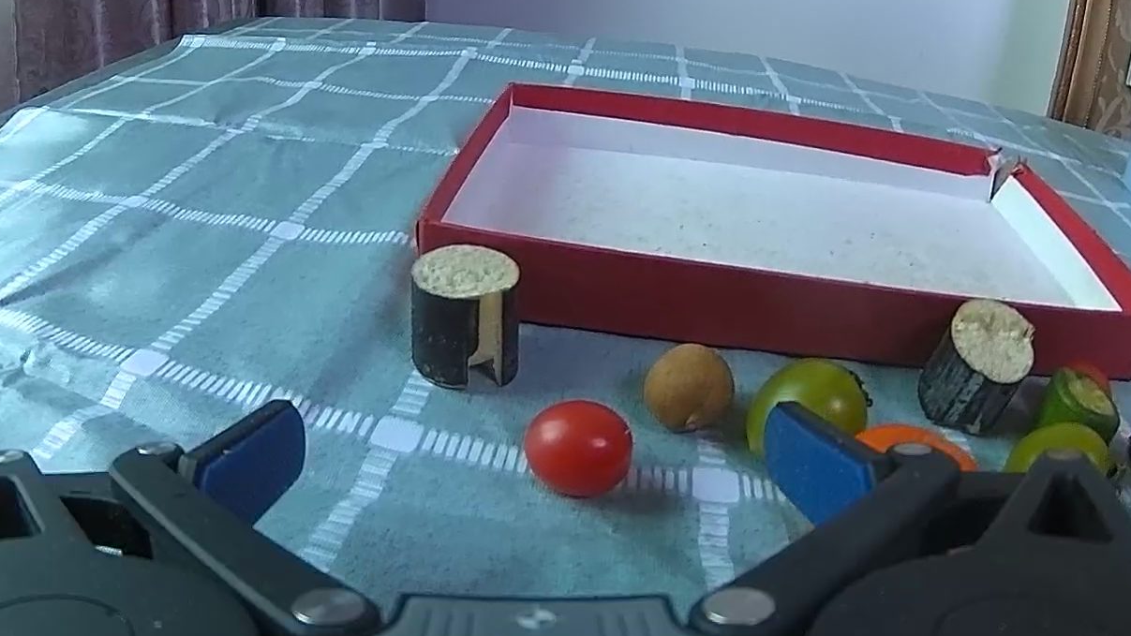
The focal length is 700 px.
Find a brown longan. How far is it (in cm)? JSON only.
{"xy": [685, 389], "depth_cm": 19.4}
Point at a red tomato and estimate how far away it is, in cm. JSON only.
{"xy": [576, 448], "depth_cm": 17.0}
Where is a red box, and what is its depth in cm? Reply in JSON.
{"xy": [780, 300], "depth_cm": 22.2}
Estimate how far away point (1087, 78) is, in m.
0.820
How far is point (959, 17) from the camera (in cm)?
98.3
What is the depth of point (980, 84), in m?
1.006
